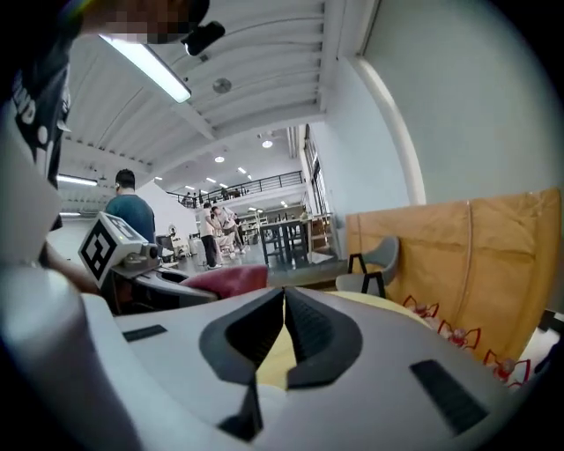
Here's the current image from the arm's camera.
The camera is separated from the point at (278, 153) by 12.3 feet.
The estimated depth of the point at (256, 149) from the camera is 12.0 feet.
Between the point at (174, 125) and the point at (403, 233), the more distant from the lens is the point at (174, 125).
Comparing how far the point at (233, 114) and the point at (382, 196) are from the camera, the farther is the point at (233, 114).
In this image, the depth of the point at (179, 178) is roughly 11.8 feet.
